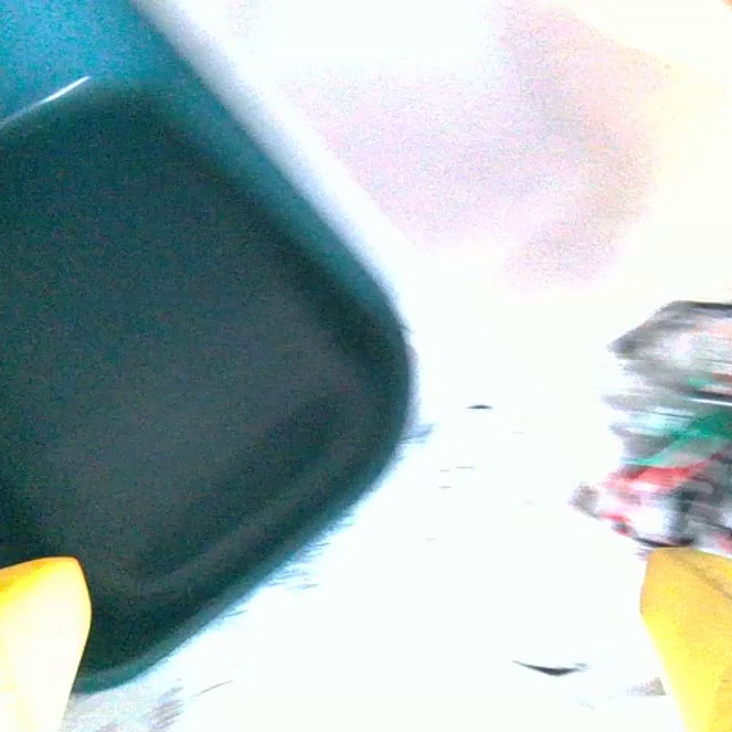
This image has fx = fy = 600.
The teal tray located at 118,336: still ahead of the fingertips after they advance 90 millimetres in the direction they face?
Yes
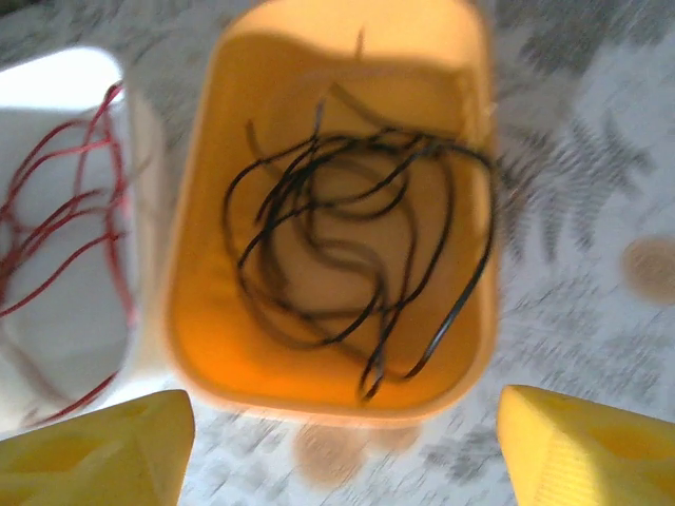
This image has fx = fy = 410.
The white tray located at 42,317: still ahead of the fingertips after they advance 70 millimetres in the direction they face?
Yes
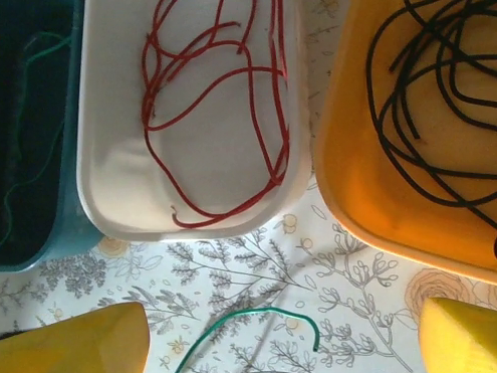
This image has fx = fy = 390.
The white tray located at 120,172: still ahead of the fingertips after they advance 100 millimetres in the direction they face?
Yes
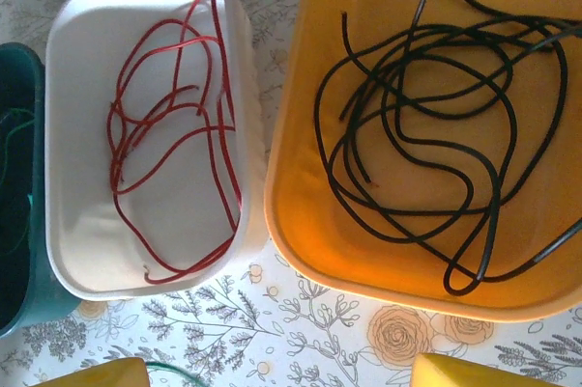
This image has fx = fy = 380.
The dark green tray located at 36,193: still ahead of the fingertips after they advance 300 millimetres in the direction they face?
No
